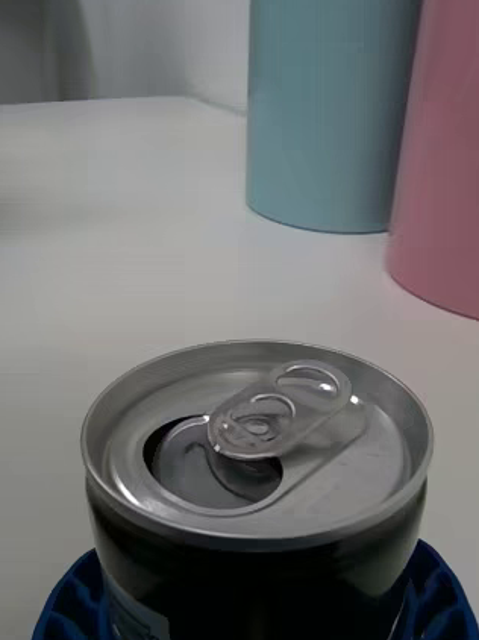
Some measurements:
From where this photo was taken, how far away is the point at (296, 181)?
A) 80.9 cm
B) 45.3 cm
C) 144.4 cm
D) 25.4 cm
B)
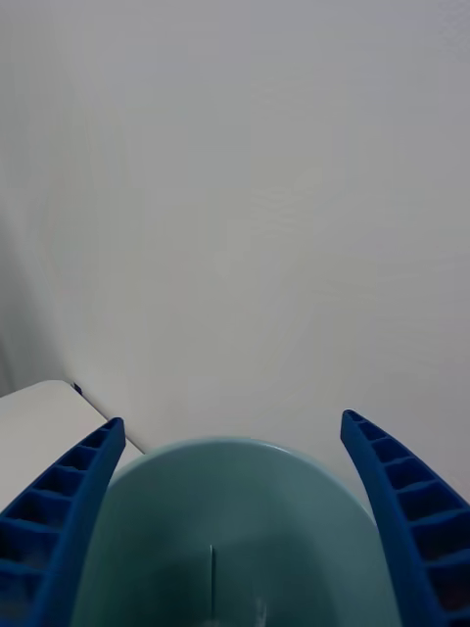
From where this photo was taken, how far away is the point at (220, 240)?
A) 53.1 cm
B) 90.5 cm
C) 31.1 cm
C)
